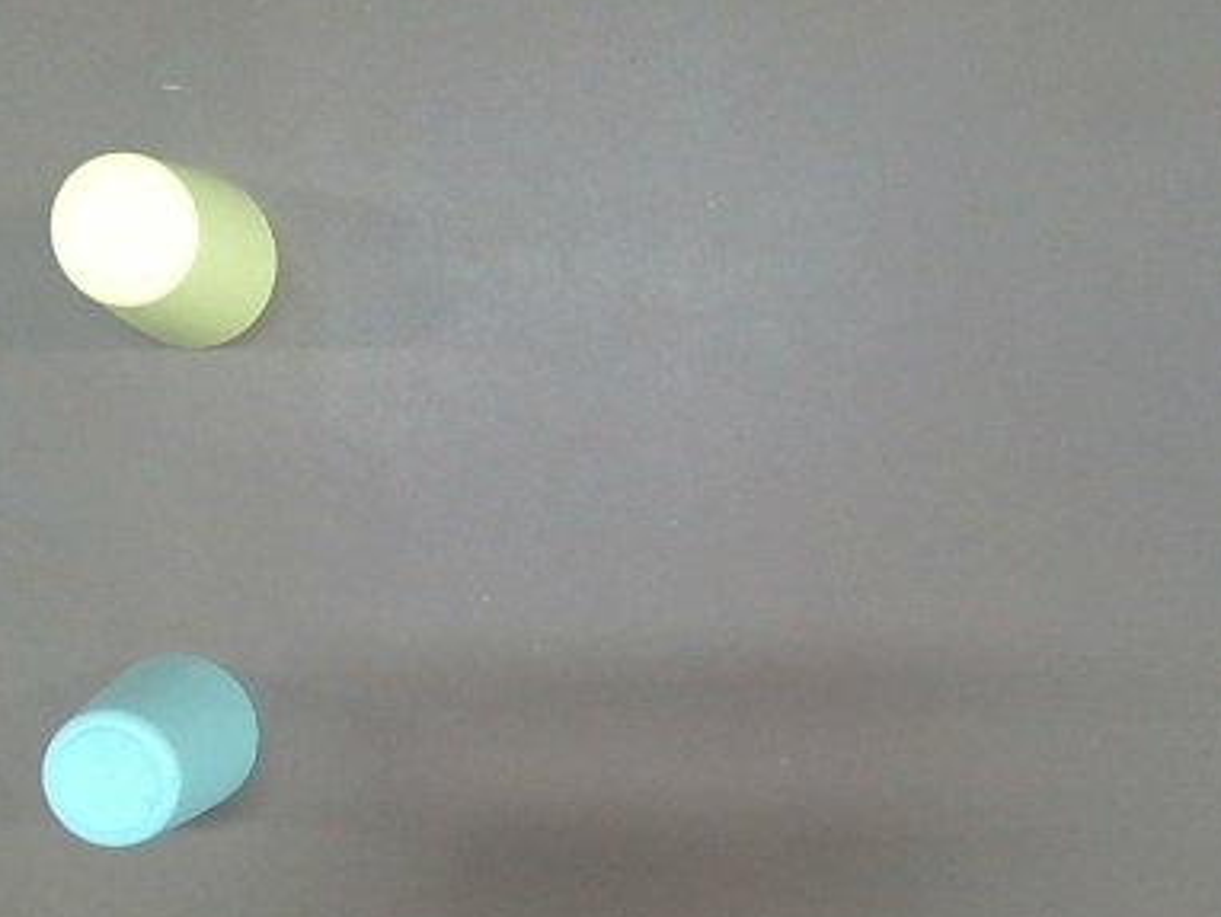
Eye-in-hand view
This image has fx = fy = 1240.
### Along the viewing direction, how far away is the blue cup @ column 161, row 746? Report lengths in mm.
487

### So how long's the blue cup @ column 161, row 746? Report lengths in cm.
10.1

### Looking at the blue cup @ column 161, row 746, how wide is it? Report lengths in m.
0.063

